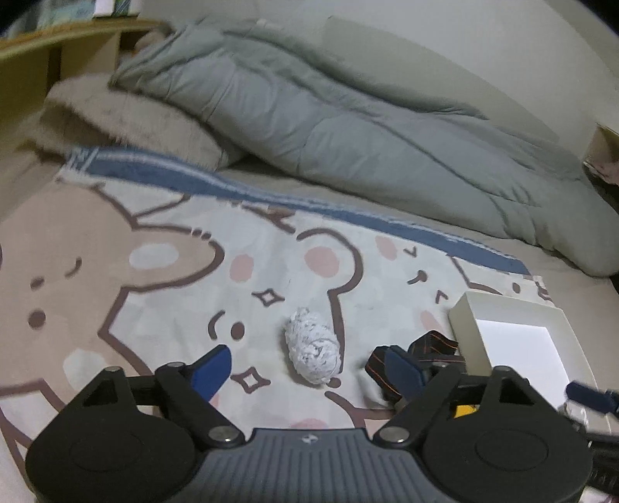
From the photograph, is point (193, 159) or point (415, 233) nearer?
point (193, 159)

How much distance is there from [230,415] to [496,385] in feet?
0.702

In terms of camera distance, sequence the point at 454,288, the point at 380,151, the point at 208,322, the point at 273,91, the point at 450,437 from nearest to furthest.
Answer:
the point at 450,437
the point at 208,322
the point at 454,288
the point at 273,91
the point at 380,151

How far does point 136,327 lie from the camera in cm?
25.7

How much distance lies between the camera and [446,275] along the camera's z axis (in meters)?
0.421

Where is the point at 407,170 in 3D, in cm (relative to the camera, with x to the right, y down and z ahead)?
(19.9, -24.4, 55.0)

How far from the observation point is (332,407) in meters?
0.256

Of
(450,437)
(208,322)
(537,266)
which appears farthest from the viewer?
(537,266)

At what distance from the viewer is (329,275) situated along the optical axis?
1.221 feet

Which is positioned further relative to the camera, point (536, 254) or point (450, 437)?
point (536, 254)

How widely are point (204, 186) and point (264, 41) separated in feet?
1.563

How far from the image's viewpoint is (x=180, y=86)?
14.58 inches

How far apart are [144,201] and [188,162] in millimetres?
113

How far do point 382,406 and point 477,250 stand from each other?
1.410 ft

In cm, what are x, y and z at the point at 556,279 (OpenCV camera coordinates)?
(69.2, -2.5, 61.0)

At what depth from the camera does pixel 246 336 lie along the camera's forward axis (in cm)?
28.9

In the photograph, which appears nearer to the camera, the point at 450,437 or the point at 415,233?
the point at 450,437

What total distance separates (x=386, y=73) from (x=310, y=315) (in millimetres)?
969

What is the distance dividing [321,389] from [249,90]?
1.641ft

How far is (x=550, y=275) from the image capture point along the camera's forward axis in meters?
0.609

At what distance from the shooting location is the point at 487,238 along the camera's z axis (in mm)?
618

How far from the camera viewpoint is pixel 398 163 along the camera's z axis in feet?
1.794

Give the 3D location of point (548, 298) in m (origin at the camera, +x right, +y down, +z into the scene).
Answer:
(0.495, 0.023, 0.462)
